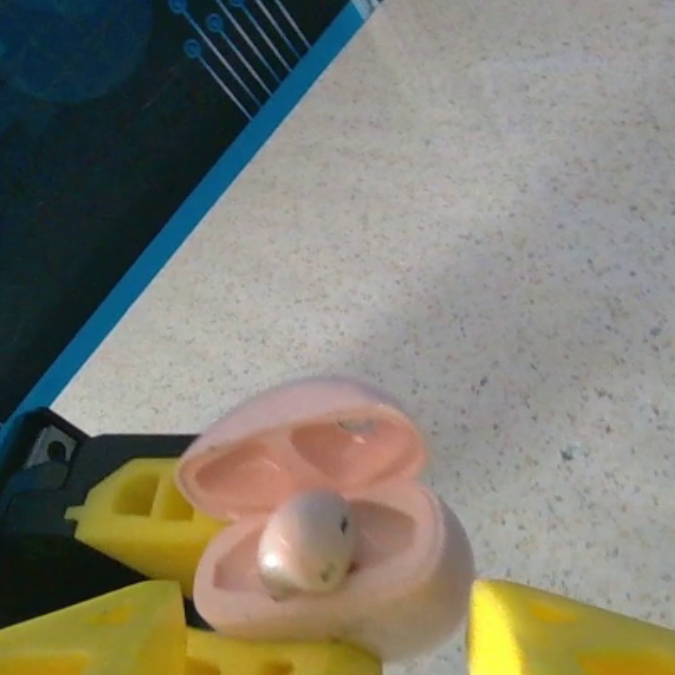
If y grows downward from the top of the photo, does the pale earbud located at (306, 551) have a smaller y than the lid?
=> no
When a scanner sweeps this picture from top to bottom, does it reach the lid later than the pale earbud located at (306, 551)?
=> no
